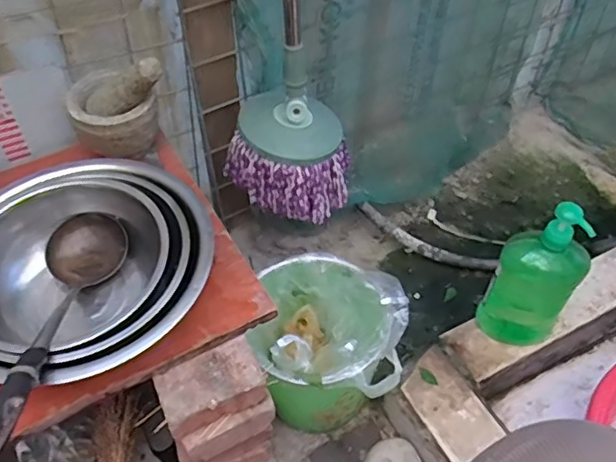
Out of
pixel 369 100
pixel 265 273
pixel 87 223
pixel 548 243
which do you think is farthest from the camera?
pixel 369 100

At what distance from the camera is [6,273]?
0.638m

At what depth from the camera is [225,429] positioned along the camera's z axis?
661 mm

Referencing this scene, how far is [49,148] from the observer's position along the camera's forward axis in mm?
830

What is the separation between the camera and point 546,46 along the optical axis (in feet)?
4.115

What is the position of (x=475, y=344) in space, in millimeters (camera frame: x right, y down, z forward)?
(260, 175, 904)

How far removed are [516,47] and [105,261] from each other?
0.937 meters

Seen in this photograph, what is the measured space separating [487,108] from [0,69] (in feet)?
3.228

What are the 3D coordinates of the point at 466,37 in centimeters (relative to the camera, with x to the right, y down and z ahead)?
(30.6, -37.2, 112.5)

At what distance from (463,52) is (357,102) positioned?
0.841ft

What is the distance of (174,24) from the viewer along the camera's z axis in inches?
33.31

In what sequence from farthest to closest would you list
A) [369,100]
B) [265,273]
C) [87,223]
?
[369,100] → [265,273] → [87,223]

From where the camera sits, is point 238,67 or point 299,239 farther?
point 299,239

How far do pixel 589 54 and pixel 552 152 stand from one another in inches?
9.84

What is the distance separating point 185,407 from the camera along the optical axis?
2.020 ft

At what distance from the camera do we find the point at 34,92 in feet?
2.522

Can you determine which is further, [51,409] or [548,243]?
[548,243]

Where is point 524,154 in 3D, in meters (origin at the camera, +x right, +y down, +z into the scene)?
(0.494, -0.175, 1.333)

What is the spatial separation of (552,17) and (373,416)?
2.860 ft

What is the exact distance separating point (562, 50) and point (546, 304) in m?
0.706

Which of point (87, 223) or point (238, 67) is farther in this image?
point (238, 67)

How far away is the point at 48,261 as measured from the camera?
0.684 meters

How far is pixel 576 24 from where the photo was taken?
1245mm
